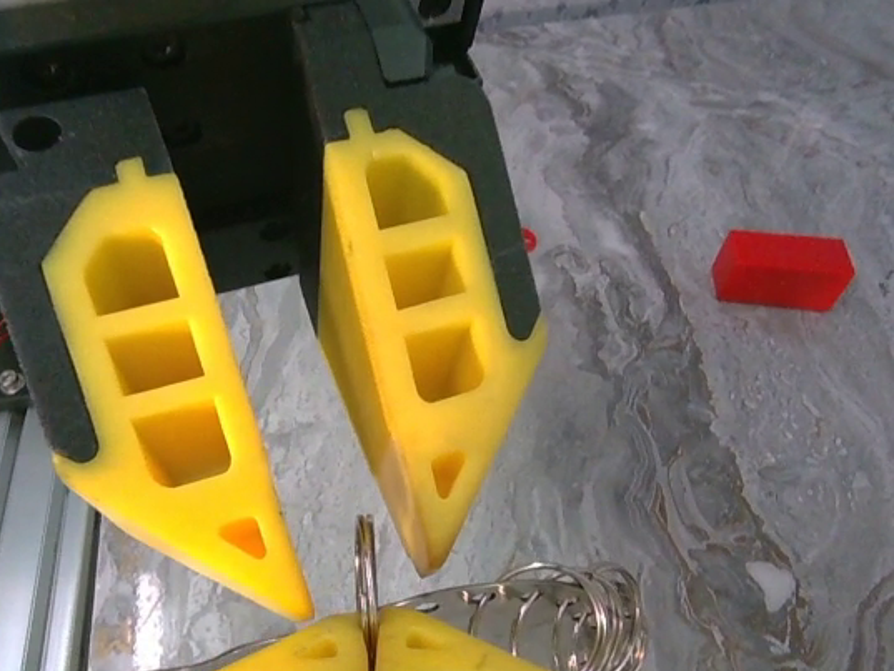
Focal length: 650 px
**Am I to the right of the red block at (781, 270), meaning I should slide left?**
No.

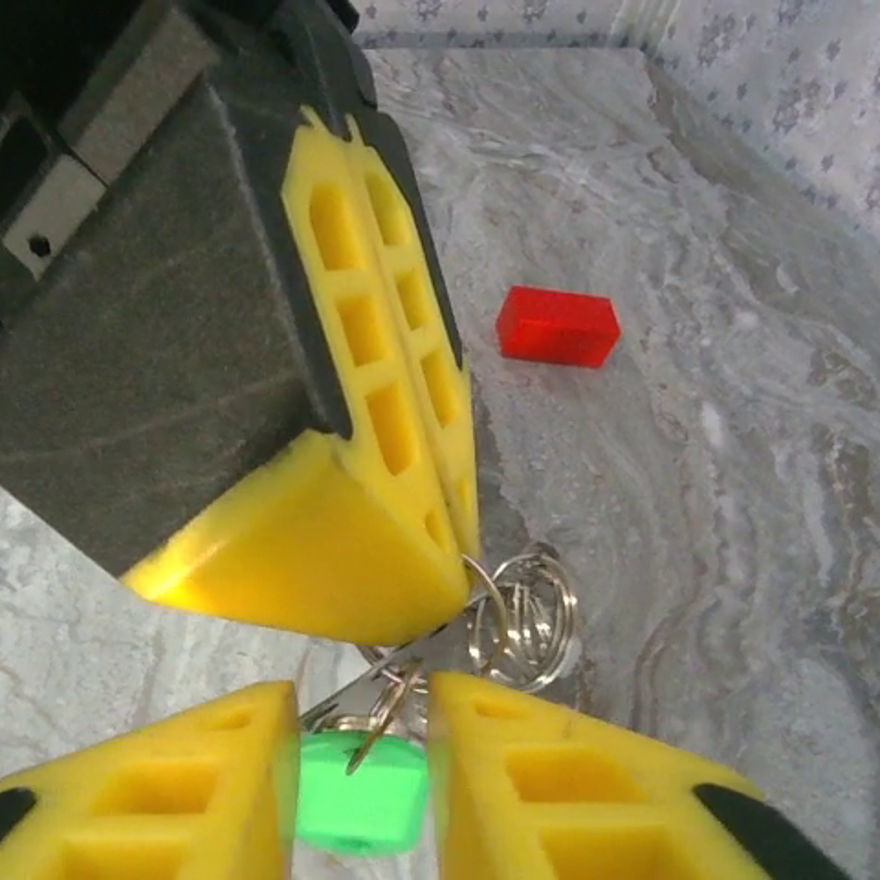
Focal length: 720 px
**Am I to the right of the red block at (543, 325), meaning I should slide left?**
No.

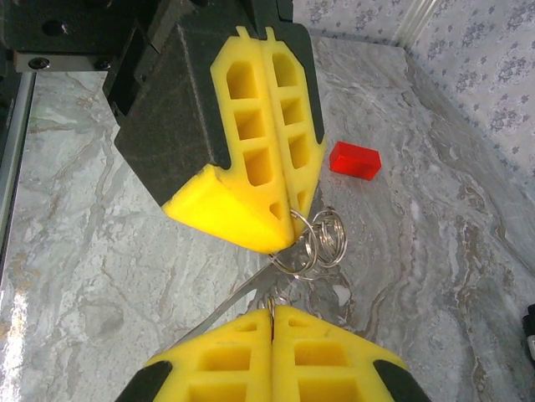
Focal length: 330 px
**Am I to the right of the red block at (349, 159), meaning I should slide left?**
No.

